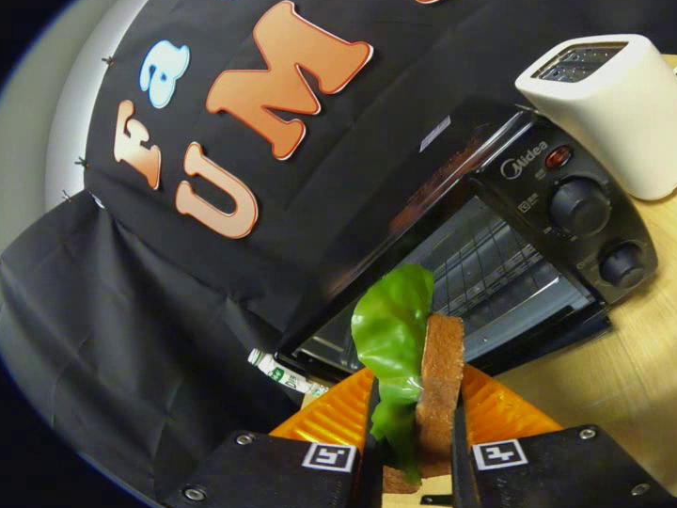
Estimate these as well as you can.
<question>Where along the depth axis is the orange ridged plate at pixel (501, 415), counting from the camera (centimeters)? Leave out the unit.</question>
<answer>8.3</answer>
<question>Quick one: depth of the green lettuce leaf at pixel (391, 330) (centimeters)? Leave out the unit.</question>
<answer>12.3</answer>
<question>What's the depth to the sandwich at pixel (440, 382) (centimeters)? Leave out the unit.</question>
<answer>10.3</answer>
<question>How far away does the white pop-up toaster at pixel (628, 114) sit from the point where this was shot (centimeters)? Leave out the unit.</question>
<answer>12.7</answer>
<question>Now find how far the small tube at pixel (280, 373) is from the green lettuce leaf at pixel (391, 330). [centimeters] Leave out the unit.</question>
<answer>46.7</answer>
<question>I need to know: is the small tube at pixel (280, 373) over 100 cm from the camera?</question>
<answer>No</answer>
<question>Which would the camera see as farther away: the surface at (324, 185) or the surface at (402, 134)?</question>
<answer>surface at (324, 185)</answer>
